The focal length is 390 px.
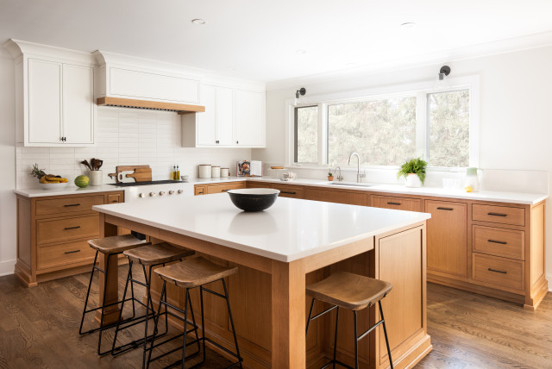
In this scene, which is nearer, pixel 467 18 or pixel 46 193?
pixel 467 18

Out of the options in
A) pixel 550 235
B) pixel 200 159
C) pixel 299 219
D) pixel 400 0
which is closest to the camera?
pixel 299 219

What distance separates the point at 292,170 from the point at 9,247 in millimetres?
3899

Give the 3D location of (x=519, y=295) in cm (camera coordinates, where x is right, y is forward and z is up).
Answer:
(222, 358, -101)

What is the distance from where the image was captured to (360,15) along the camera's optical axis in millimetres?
3303

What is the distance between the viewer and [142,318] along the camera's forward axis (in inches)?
125

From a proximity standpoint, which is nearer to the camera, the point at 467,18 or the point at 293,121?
the point at 467,18

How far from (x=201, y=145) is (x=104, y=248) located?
3197 mm

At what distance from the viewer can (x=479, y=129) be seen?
432cm

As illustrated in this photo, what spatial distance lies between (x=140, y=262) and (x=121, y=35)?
2.56m

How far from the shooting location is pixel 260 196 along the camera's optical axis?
268 cm

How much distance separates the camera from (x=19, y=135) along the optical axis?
4.34m

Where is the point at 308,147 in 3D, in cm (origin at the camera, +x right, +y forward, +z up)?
(51, 622, 58)

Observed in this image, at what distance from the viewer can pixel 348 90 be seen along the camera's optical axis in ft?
18.1

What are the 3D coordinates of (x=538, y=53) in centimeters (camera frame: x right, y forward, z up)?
(261, 391, 130)

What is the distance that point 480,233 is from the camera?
12.3 ft

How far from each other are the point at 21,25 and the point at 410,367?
422cm

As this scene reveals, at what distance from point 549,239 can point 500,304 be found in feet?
3.11

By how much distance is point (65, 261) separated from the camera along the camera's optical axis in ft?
14.0

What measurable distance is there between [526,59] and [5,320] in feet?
17.6

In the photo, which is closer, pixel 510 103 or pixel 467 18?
pixel 467 18

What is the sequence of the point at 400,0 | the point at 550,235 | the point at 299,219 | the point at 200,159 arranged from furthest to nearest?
the point at 200,159 → the point at 550,235 → the point at 400,0 → the point at 299,219

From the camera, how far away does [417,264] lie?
8.51ft
